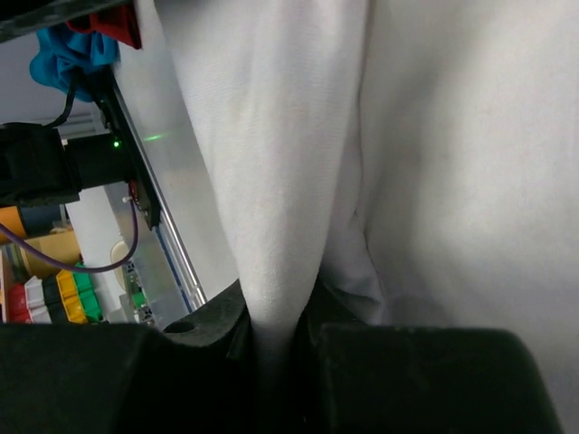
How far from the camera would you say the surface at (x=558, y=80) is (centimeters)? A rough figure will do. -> 7
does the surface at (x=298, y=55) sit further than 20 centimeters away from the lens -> No
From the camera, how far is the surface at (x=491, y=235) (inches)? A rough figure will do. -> 3
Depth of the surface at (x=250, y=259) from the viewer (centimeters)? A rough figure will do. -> 10
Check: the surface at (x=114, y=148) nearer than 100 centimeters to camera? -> Yes
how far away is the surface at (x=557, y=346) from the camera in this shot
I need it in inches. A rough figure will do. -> 3
